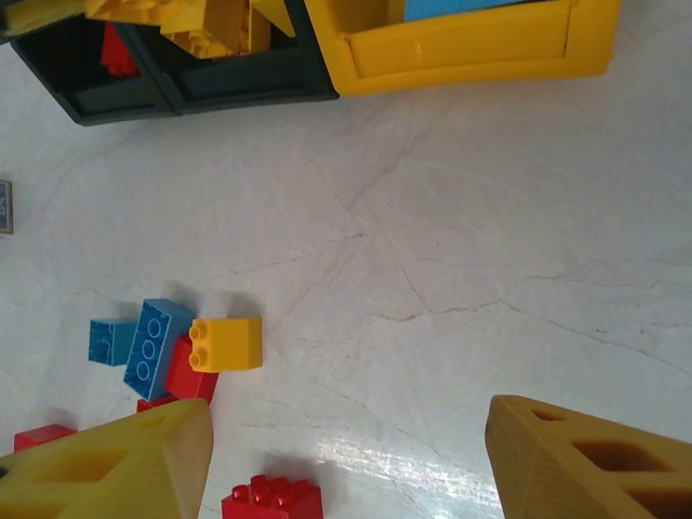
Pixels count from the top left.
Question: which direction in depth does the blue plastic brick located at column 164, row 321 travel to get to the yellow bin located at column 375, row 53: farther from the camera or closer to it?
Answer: Closer

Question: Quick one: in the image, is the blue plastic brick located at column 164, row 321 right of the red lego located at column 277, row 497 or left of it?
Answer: Left

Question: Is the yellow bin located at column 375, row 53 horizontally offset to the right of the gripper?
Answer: Yes

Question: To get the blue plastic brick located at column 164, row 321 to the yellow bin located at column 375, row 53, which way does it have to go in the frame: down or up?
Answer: Up

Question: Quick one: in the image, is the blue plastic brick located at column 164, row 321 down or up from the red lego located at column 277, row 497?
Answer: Up

